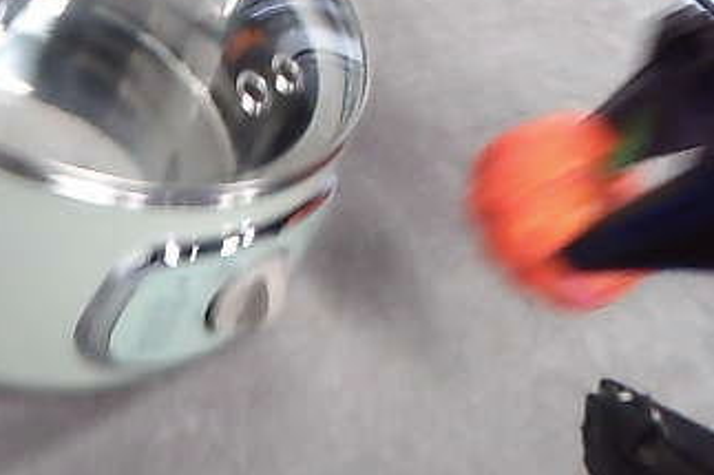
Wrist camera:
Along the viewing direction, how far away is the pot at pixel x=5, y=149?
Somewhere near 0.311 m.

what sideways move puts the gripper in line with the pot at pixel x=5, y=149?
Approximately 0.076 m left.

